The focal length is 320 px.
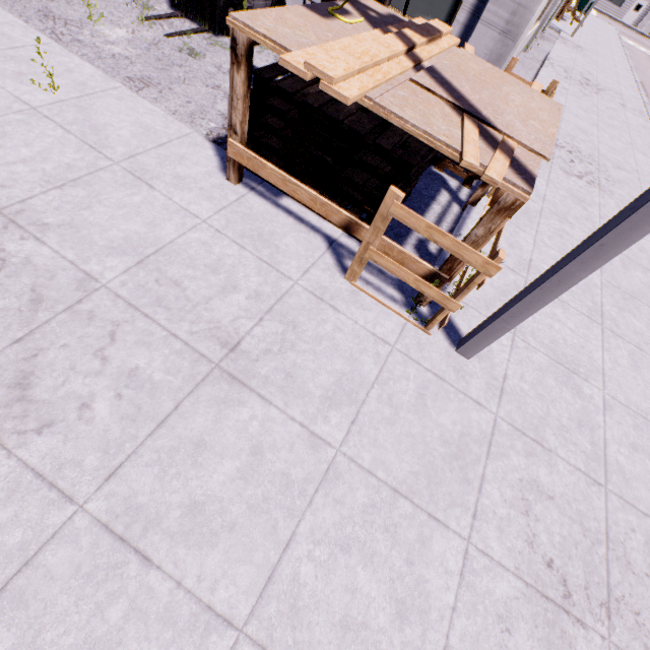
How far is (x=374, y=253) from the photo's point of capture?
3.29 metres

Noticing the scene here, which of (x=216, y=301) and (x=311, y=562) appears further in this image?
(x=216, y=301)

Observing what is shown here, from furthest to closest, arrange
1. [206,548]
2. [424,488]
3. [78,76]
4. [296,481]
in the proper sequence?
[78,76] → [424,488] → [296,481] → [206,548]

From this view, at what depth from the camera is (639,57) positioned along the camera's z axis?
94.5 ft

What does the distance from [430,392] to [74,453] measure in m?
2.94

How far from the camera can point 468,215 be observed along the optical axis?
530 cm

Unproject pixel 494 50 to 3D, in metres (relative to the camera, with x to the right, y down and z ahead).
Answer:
(3.56, -5.78, 6.84)

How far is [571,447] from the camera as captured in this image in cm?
338

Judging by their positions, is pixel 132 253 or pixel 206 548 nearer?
pixel 206 548

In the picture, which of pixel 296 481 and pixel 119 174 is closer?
pixel 296 481

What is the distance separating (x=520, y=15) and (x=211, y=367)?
8.76 m

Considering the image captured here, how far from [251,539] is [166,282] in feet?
7.48

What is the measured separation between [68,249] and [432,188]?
17.6ft

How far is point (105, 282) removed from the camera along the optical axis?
2900 mm

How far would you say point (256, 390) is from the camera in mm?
2764

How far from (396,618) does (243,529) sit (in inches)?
47.0

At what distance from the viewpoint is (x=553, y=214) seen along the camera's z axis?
621 centimetres

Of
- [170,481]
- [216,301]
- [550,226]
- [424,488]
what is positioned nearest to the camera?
[170,481]

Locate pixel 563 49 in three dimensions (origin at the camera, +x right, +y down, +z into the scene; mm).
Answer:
(12744, -14755, 17391)

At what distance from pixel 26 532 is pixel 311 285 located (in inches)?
111

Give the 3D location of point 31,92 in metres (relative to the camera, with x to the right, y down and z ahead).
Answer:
(-3.56, -2.82, 3.95)

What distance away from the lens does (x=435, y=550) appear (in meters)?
2.49

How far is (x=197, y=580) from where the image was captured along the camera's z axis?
2018mm
